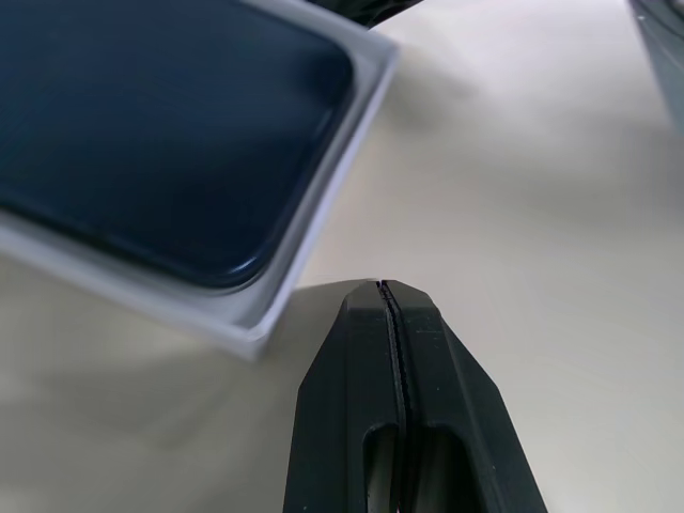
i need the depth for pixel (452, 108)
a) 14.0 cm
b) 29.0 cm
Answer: a
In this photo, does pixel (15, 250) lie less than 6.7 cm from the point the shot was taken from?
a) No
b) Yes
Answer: a
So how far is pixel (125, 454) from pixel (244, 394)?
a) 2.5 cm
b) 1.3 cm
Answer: a
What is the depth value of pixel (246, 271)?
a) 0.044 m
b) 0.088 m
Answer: b
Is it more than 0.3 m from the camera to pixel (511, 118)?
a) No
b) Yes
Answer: a
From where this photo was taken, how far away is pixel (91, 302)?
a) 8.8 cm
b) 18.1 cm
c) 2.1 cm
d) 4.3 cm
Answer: a
